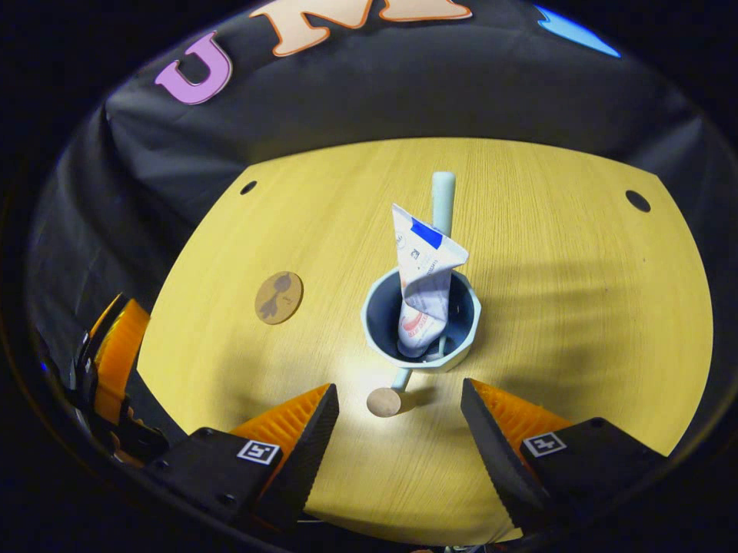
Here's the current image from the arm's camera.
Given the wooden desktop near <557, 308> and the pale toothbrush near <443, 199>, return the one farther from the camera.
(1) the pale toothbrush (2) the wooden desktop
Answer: 2
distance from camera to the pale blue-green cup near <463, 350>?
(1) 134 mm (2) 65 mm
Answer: 1
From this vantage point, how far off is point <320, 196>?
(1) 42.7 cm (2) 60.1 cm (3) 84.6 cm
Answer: 1
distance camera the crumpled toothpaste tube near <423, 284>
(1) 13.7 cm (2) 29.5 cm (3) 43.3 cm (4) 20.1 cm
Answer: 1
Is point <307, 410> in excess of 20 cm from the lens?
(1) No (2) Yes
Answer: 1
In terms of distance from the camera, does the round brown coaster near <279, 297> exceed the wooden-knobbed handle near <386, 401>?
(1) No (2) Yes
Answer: 2
